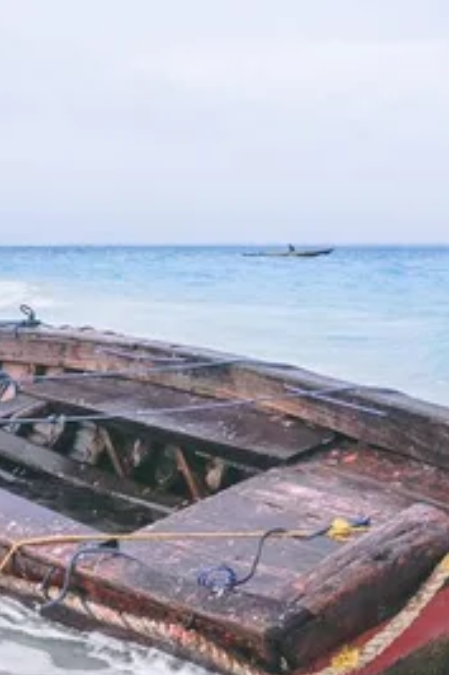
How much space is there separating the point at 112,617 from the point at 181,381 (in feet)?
8.54

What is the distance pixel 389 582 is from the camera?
328cm

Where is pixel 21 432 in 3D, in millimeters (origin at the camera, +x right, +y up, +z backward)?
(-1306, -612, -6543)

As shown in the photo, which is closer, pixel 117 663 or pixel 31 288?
pixel 117 663

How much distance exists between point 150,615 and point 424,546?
97cm

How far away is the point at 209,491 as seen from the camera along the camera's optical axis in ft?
18.3

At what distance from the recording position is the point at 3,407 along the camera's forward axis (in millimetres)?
6216

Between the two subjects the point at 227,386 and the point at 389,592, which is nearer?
the point at 389,592

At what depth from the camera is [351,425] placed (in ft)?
16.9

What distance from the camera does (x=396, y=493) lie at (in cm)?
451

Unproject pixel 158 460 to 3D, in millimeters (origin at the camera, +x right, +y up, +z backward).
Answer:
(-390, -727, -5999)

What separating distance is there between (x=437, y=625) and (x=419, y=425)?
150 cm

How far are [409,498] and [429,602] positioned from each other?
111 cm

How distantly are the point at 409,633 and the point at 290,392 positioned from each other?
2.20 meters

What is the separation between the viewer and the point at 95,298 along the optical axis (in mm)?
31818

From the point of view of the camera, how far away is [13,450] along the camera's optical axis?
20.3ft

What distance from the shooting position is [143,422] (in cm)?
567

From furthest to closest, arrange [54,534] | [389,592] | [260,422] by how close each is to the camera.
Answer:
[260,422]
[54,534]
[389,592]

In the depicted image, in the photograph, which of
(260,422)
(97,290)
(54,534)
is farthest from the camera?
(97,290)

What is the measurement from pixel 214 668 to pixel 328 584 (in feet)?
1.72

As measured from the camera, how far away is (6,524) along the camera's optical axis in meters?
4.15

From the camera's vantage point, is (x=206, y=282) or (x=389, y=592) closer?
(x=389, y=592)

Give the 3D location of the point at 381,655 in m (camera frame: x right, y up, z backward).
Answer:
(0.54, -1.09, -3.39)
